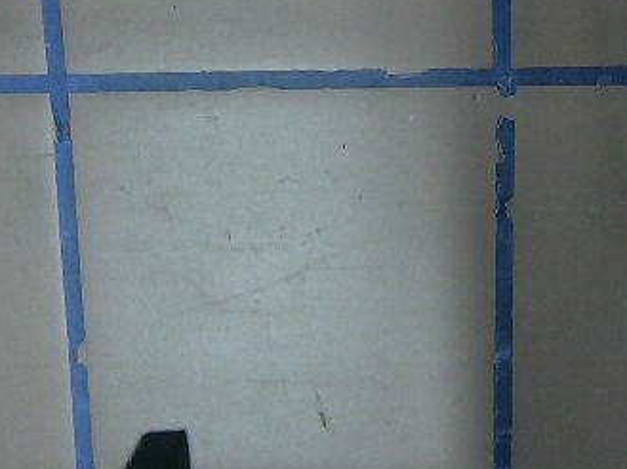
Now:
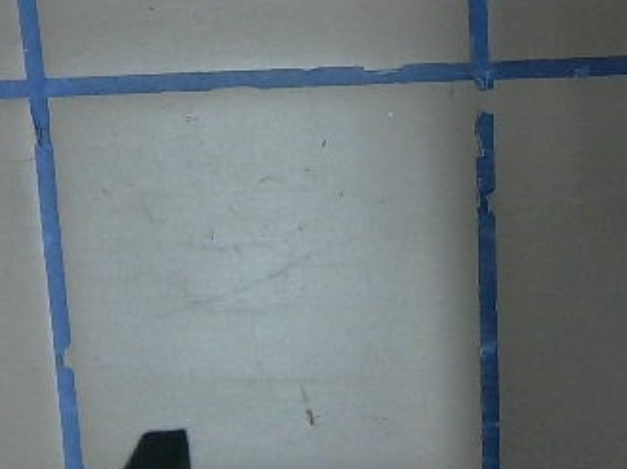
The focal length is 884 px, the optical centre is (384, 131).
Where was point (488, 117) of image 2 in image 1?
[509, 123]
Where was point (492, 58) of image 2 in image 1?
[515, 64]
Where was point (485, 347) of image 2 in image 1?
[499, 353]
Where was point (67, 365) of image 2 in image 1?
[81, 361]
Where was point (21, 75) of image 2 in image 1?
[42, 70]
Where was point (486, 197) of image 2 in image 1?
[505, 203]
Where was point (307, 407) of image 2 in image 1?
[320, 409]
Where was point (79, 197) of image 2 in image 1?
[96, 194]
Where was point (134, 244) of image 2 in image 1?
[151, 243]
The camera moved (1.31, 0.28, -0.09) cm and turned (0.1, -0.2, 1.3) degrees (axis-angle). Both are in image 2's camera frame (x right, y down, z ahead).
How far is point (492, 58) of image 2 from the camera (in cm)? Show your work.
In image 1: (515, 64)
Lens distortion: small
With the camera's turn undone = (515, 64) rotated by (-0.1, 0.2, -1.3) degrees = (517, 63)
Disparity in x = 517 - 492 = 25 px
Pixels from centre = 517 - 384 = 133 px
Depth = (focal length * move right - pixels from centre * move ahead) / disparity = (884 * 1.31 - 133 * (-0.09)) / 25 = (1158.04 - (-11.97)) / 25 = 1170.01 / 25 = 46.8 cm
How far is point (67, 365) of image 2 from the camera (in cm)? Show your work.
In image 1: (81, 361)
Lens distortion: small
With the camera's turn undone = (81, 361) rotated by (-0.1, 0.2, -1.3) degrees = (90, 369)
Disparity in x = 90 - 67 = 23 px
Pixels from centre = 90 - 384 = -294 px
Depth = (focal length * move right - pixels from centre * move ahead) / disparity = (884 * 1.31 - (-294) * (-0.09)) / 23 = (1158.04 - 26.46) / 23 = 1131.58 / 23 = 49.2 cm
